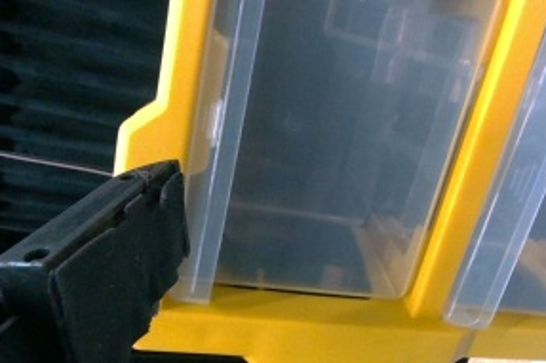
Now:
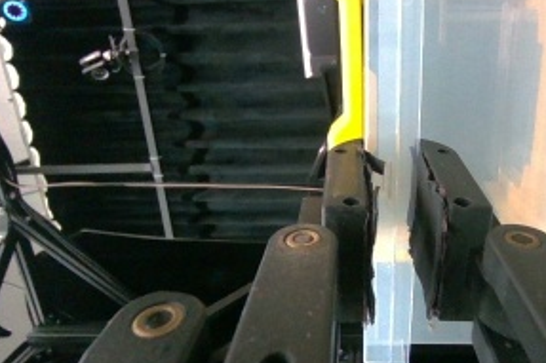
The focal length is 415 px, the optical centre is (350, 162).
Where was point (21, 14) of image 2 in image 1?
out of view
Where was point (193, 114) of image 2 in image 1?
[5, 61]
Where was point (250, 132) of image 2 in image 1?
[83, 99]
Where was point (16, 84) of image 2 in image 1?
out of view
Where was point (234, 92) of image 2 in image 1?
[72, 48]
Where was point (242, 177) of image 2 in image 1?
[61, 151]
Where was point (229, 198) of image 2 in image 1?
[37, 173]
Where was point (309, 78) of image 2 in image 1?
hidden
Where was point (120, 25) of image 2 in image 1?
out of view
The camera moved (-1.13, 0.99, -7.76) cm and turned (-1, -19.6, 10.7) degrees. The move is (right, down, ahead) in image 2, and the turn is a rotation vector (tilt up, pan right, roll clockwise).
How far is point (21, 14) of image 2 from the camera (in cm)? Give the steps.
Match in image 1: out of view, so can't triangulate
Depth by eye ≈ 135.7 cm
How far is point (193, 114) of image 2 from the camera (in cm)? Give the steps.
Match in image 1: (5, 61)
Lens distortion: small
Corrected for the turn = (5, 61) rotated by (1, 19.6, -10.7) degrees = (187, 115)
Shift in x = 187 - 193 = -6 px, too small to triangulate
Depth by eye ≈ 208.3 cm
